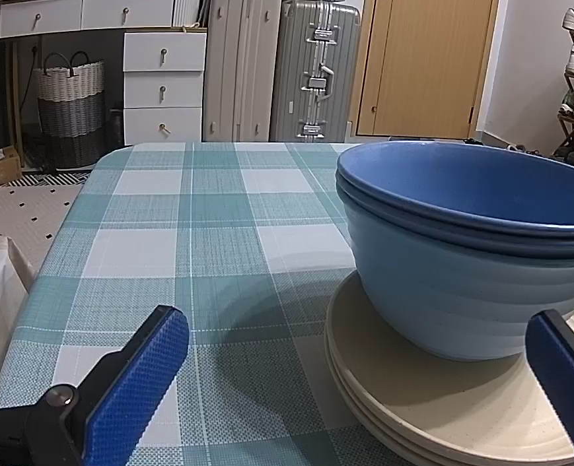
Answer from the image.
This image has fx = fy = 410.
The range from the camera to the surface at x=329, y=166 is 65.2 cm.
The distance separating the surface at x=390, y=239 and the surface at x=308, y=52 is roughly 197.2 cm.
A string stretched from the surface at x=199, y=337 to the surface at x=329, y=166 would measure 42.3 cm.
